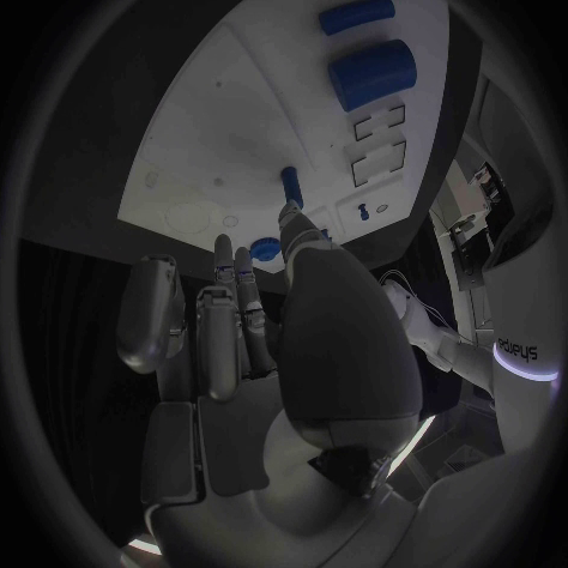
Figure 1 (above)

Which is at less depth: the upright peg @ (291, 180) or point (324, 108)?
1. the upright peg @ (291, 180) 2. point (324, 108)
2
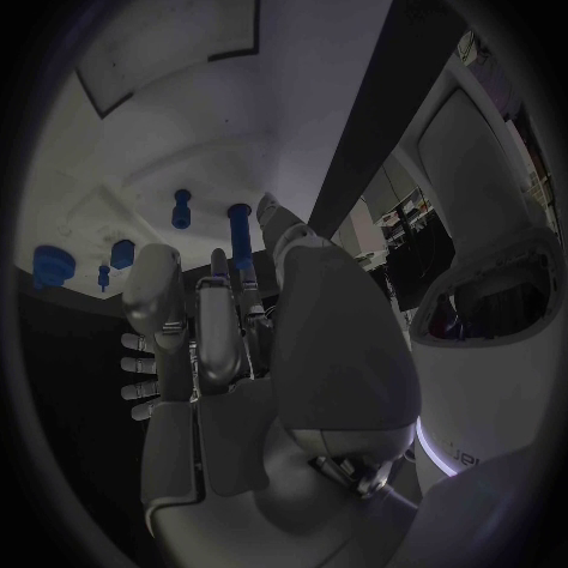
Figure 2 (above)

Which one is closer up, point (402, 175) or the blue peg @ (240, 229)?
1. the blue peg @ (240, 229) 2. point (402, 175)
1
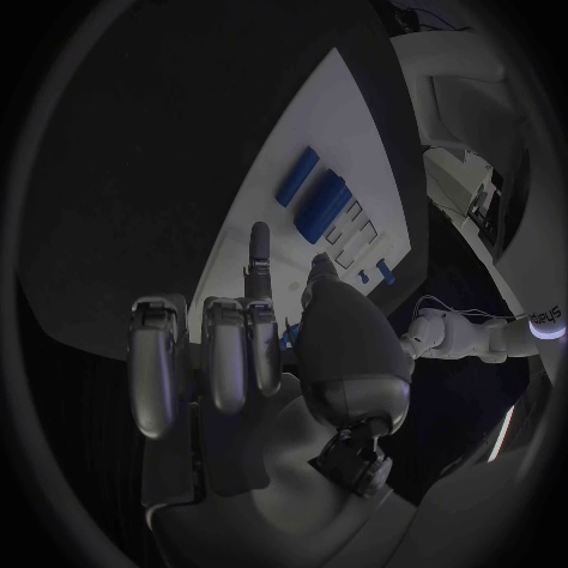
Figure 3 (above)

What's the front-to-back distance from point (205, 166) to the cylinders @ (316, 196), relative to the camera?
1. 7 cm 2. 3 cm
2
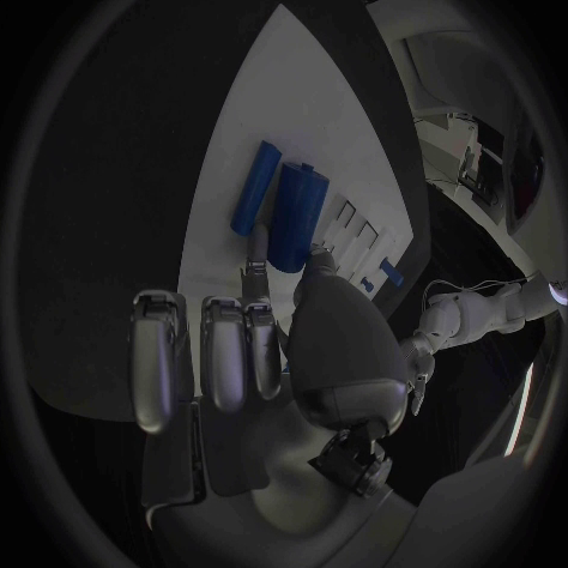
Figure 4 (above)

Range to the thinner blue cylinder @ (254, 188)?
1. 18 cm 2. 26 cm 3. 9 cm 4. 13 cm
3
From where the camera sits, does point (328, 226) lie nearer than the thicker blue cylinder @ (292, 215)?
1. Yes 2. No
2
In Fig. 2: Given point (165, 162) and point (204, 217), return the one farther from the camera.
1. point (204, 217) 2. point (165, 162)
1
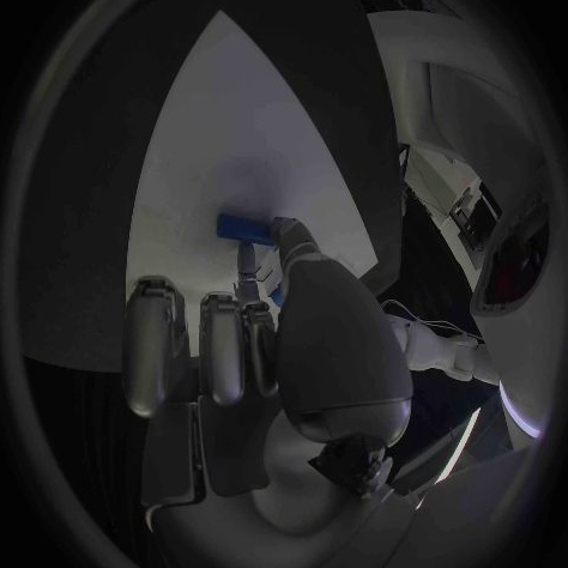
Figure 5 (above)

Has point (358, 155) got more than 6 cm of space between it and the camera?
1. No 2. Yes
2
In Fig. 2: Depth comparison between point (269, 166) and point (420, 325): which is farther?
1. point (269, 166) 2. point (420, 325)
2
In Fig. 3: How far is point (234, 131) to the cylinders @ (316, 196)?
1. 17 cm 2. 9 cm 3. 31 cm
2
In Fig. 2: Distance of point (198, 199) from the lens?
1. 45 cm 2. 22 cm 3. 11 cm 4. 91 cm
3
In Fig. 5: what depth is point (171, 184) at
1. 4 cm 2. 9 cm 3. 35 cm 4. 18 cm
2
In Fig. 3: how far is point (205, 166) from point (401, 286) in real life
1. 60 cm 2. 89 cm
1
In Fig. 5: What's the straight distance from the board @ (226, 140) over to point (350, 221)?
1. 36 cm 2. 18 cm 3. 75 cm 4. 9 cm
2
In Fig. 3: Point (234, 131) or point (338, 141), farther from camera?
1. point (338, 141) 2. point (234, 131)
1
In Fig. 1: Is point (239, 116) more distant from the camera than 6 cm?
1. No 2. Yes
2
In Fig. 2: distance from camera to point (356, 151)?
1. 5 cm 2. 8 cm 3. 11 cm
3
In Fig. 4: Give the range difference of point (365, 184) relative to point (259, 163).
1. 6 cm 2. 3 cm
1
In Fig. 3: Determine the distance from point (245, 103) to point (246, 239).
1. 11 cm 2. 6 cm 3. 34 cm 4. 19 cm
1
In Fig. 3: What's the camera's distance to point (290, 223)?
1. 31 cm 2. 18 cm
2
